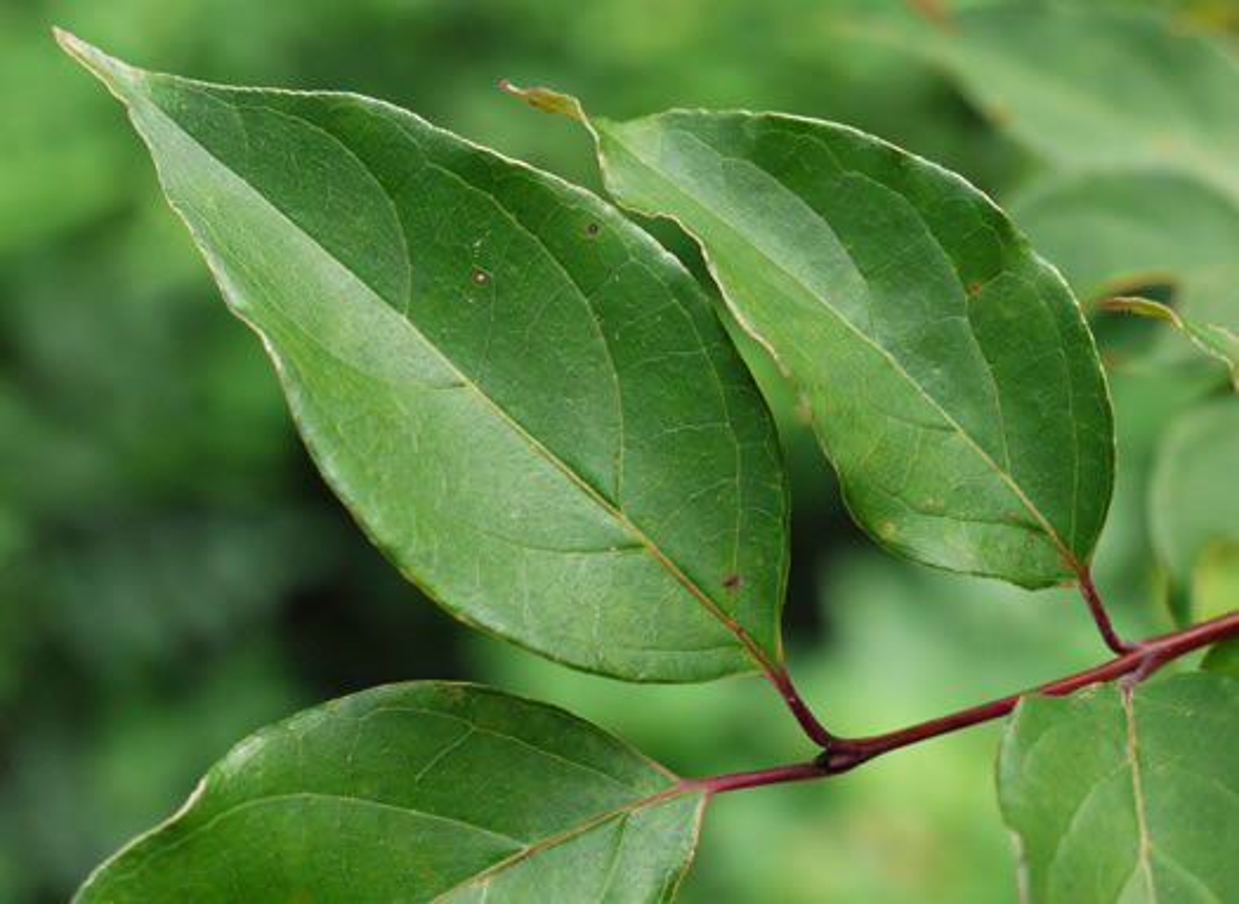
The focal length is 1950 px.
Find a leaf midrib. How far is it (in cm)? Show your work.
Location: (473, 383)
Endpoints: (90, 67), (770, 666)
Apparent size = √((770 − 90)² + (666 − 67)²) = 906 px
True size ≈ 9.2 cm
Distance = focal length × true size / apparent size = 1950 × 9.2 / 906 = 19.8 cm
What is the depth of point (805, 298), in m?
0.200
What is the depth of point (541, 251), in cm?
19.3
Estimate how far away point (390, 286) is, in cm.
19.1
